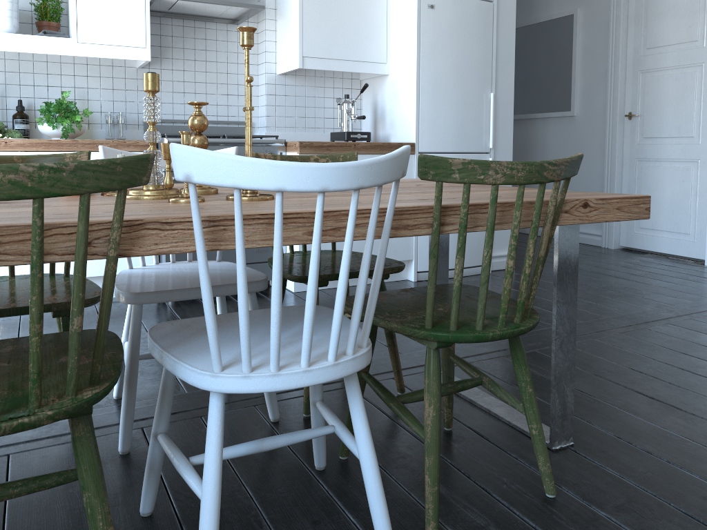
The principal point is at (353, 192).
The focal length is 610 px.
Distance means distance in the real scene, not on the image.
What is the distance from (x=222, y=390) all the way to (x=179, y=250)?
258mm

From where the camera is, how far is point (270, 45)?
4.04m

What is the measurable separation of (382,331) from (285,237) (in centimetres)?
178

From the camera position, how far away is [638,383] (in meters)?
2.19

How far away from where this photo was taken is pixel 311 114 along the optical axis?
13.8 feet

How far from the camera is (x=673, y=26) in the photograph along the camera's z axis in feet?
15.4

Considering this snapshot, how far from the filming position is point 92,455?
3.30 feet

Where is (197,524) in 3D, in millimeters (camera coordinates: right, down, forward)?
(-345, 738, 1349)

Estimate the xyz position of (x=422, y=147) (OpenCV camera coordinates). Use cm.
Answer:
(43, -28, 381)

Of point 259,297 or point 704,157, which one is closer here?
point 259,297

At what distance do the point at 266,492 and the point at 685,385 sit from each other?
1.56m

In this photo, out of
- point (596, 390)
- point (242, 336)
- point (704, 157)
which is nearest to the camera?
point (242, 336)

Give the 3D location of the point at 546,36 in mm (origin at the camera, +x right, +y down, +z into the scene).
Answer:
(1832, -1478, 5772)

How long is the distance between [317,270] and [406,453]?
34.7 inches

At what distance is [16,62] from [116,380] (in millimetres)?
3075

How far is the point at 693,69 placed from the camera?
4.59m

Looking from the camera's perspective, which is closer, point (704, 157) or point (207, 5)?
point (207, 5)

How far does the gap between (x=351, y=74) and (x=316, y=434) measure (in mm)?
3272

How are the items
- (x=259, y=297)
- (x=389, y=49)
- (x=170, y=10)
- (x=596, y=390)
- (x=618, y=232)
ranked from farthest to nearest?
(x=618, y=232) > (x=389, y=49) > (x=170, y=10) > (x=259, y=297) > (x=596, y=390)

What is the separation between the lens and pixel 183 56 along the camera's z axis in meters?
3.92

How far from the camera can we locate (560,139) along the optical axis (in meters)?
5.68

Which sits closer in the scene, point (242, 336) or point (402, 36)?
point (242, 336)

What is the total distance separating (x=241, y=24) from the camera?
13.4ft
